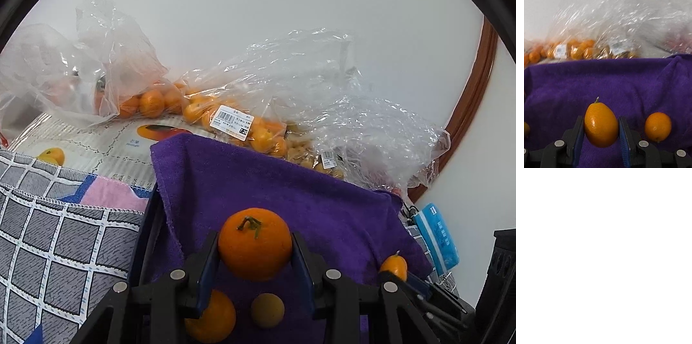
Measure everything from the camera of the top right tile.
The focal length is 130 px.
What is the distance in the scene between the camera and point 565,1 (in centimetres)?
26.3

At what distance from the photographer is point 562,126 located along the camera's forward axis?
16.5cm

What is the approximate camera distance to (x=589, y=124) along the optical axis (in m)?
0.102

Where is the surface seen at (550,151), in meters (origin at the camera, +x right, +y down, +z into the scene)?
(-0.035, 0.041, 0.065)

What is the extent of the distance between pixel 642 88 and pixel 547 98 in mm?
168

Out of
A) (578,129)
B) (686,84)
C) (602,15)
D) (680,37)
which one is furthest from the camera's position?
(602,15)

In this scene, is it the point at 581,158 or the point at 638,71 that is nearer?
the point at 581,158

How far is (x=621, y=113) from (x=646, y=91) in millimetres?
54

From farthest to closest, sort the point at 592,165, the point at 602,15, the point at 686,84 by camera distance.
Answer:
the point at 602,15 → the point at 686,84 → the point at 592,165

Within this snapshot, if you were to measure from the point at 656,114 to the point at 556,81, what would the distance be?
0.205 metres

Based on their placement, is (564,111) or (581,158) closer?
(581,158)

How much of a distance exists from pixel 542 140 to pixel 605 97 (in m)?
0.118

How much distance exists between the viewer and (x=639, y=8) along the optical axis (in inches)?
8.72

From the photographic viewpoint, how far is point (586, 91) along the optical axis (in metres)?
0.217

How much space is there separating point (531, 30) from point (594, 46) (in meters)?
0.299

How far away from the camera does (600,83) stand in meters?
0.228

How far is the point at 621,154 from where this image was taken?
12.6 cm

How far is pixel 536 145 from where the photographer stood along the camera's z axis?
14.2 cm

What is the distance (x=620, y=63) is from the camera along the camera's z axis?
22.4 cm

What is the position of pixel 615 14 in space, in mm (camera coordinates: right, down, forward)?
(18, -163, 267)

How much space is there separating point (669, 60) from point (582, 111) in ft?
0.547

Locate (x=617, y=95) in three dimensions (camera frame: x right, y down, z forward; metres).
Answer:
(0.015, 0.018, 0.199)

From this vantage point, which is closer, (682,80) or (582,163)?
(582,163)
